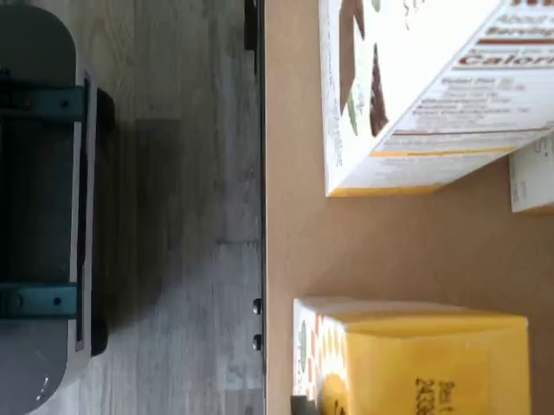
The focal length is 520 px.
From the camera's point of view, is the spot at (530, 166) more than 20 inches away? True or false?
false
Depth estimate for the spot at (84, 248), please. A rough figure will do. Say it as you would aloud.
twenty-seven inches
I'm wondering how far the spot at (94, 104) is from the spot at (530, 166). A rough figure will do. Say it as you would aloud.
twenty-five inches
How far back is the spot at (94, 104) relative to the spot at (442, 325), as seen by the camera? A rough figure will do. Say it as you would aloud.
twenty-four inches
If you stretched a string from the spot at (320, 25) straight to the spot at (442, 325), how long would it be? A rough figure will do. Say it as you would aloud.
seven inches
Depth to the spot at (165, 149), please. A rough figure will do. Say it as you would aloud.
thirty-nine inches
